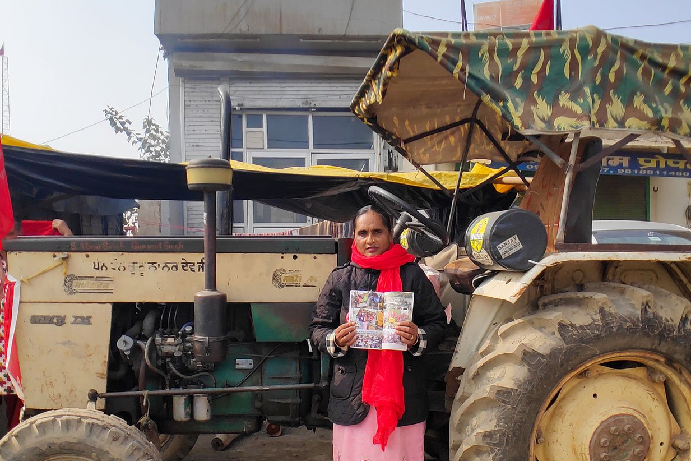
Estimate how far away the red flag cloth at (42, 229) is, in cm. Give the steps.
Opposite edges: (20, 232), (59, 232)
True span: about 27.2 cm
Apparent span = 59 - 20 = 39 px
Focal length: about 550 px
Depth = focal length * true span / apparent span = 550 * 27.2 / 39 = 383.6 cm
